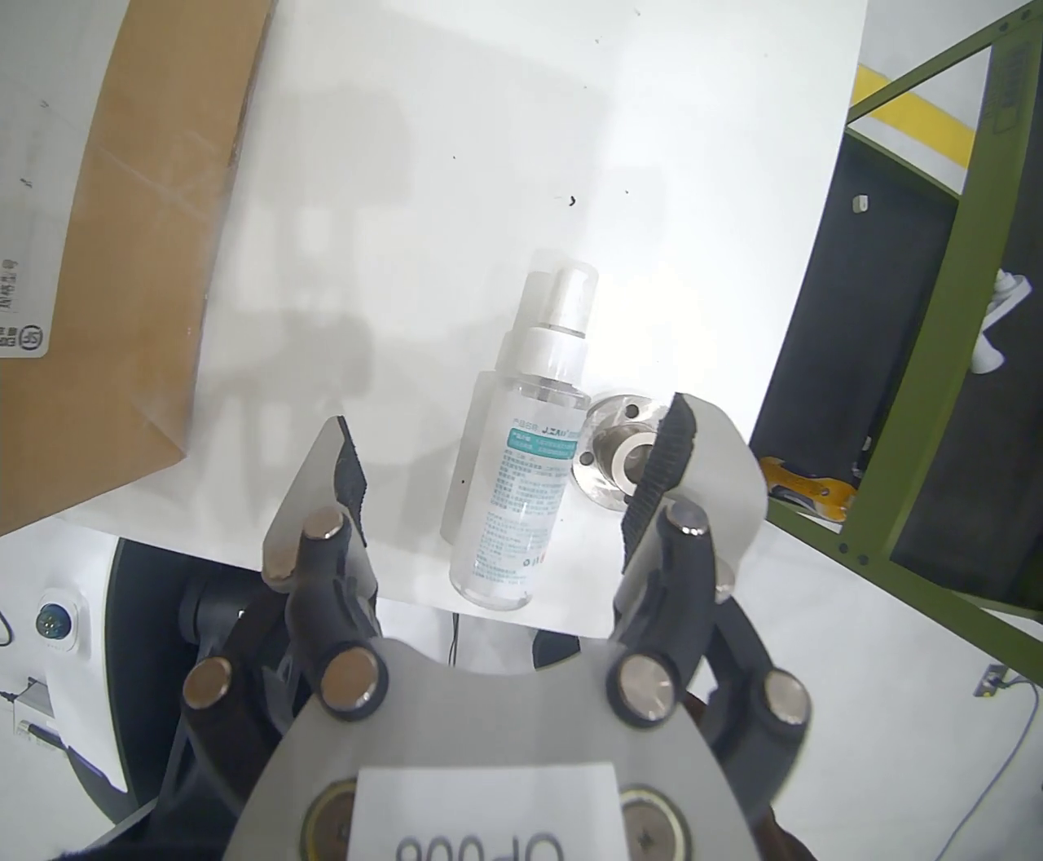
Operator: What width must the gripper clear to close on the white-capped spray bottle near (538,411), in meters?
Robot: 0.037 meters
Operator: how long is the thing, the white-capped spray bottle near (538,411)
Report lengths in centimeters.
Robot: 14.5 centimeters
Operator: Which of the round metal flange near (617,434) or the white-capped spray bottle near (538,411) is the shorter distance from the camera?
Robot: The white-capped spray bottle
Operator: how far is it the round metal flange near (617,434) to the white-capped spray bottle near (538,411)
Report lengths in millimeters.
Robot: 46 millimeters
